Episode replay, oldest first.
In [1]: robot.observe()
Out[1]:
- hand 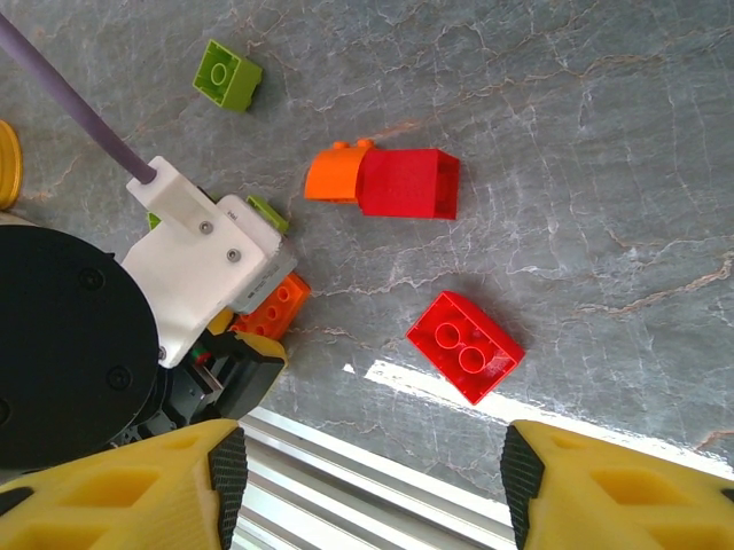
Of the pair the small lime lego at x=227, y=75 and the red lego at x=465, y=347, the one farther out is the small lime lego.
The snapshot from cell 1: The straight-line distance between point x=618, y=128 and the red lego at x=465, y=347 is 119 mm.
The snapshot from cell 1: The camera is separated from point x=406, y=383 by 253 mm.
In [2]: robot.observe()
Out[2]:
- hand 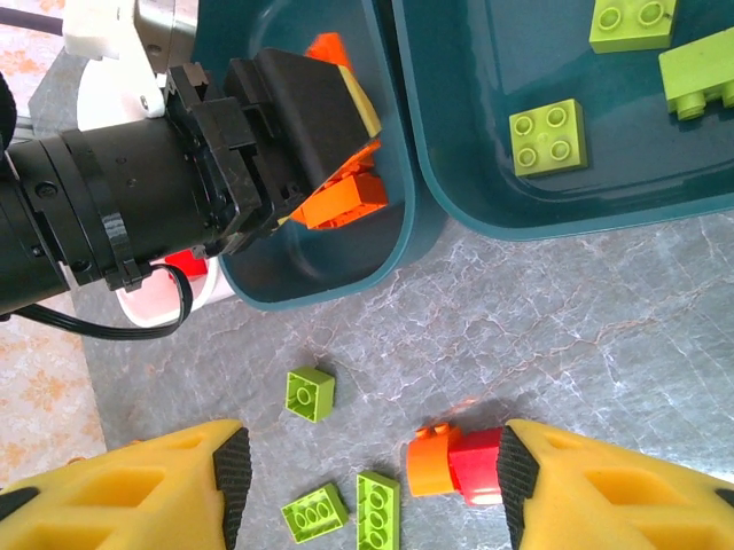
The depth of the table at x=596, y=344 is 236 mm.
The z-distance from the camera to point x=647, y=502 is 68 mm.
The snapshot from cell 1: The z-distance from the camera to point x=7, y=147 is 437 mm.
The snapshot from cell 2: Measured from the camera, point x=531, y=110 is 223 mm away.
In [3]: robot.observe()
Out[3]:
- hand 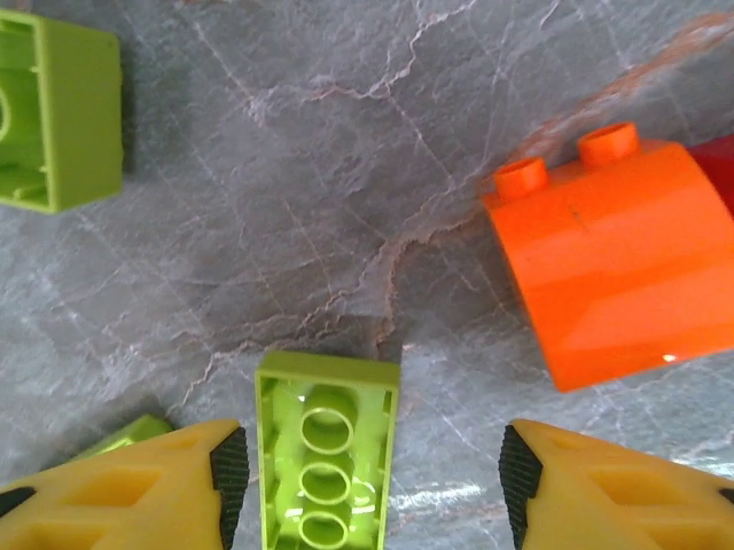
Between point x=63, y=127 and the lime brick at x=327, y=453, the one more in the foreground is point x=63, y=127.
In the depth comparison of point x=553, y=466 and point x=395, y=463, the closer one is point x=553, y=466.
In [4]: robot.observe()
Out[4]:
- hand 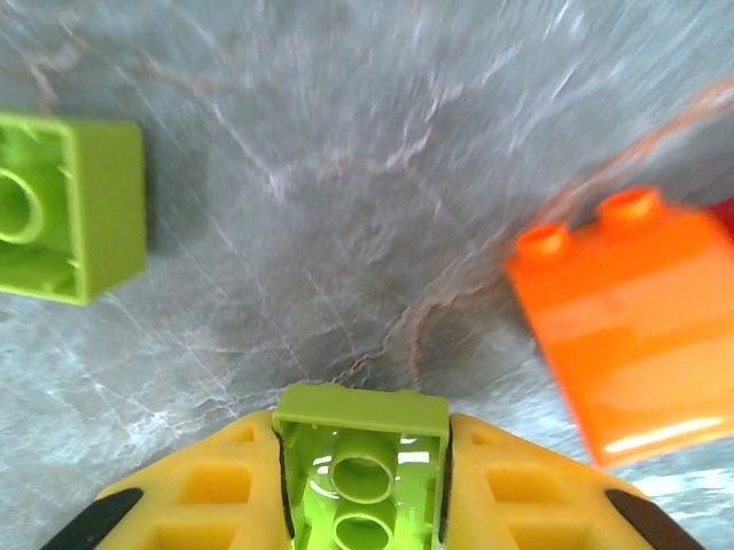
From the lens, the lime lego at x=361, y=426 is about 81 mm away.
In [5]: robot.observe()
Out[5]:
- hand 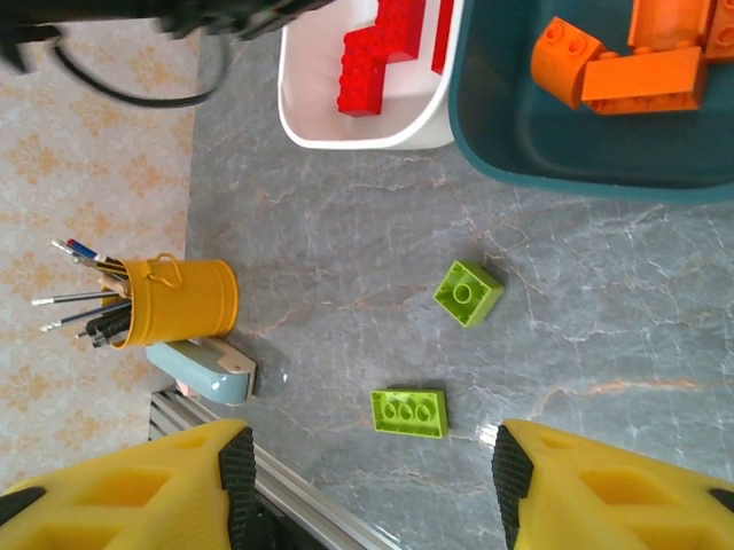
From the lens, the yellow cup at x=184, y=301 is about 465 mm away.
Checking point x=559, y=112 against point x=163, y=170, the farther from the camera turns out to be point x=163, y=170.
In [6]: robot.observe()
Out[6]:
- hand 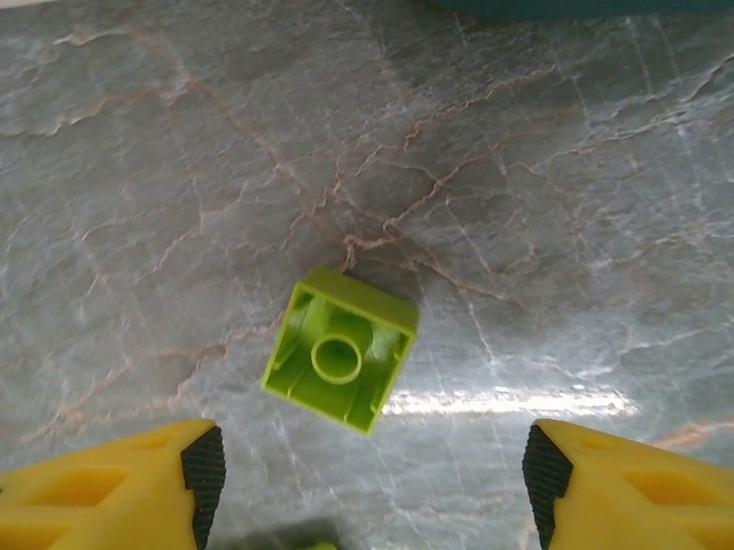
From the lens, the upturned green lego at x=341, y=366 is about 117 mm away.
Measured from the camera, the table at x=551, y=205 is 116 mm away.
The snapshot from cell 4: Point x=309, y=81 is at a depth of 86 mm.
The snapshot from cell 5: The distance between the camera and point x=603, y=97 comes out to 221 mm.
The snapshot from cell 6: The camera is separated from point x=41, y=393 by 161 mm.
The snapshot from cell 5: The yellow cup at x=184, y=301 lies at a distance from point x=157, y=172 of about 263 mm.
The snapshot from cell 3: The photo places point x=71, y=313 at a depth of 114 mm.
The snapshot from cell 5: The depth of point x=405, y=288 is 349 mm.
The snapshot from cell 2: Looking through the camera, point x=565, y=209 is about 232 mm away.
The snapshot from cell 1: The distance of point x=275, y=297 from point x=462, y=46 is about 177 mm.
